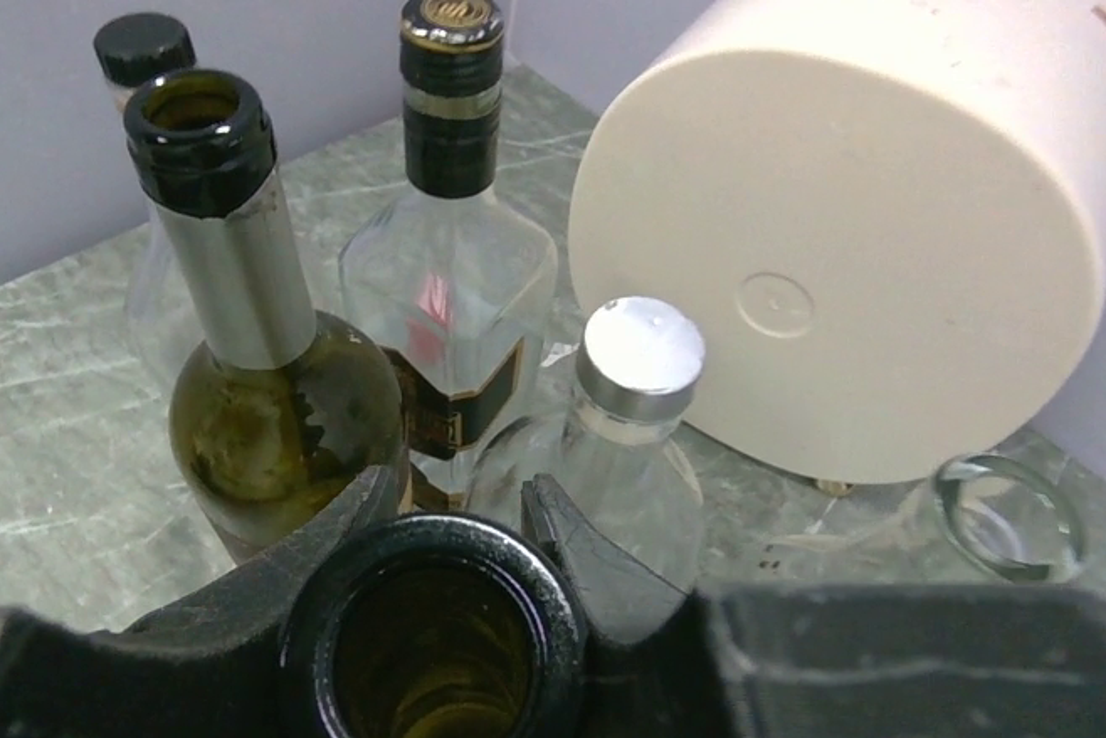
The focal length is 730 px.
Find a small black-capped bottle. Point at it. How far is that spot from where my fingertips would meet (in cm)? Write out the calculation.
Where the fingertips would meet: at (462, 491), depth ~ 14.9 cm
Small black-capped bottle: at (449, 259), depth ~ 24.3 cm
Ahead = object depth - fingertip depth = 24.3 - 14.9 = 9.4 cm
Right of the fingertips ~ -0.8 cm
Down from the fingertips ~ -6.5 cm
Straight-line distance = sqrt(ahead**2 + right**2 + down**2) = sqrt(9.4**2 + (-0.8)**2 + (-6.5)**2) = 11.5 cm
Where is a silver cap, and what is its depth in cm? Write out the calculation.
Pixel: (642, 345)
Edge pixels: (582, 342), (698, 376)
Size in the image = sqrt((698 - 582)**2 + (376 - 342)**2) = 121 px
Physical size ~ 3.1 cm
Depth = focal length * physical size / size in the image = 730 * 3.1 / 121 = 18.7 cm
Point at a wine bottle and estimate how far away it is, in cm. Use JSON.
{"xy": [286, 399], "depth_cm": 20.2}
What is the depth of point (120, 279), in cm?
50.2
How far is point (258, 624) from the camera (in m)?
0.072
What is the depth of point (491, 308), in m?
0.252
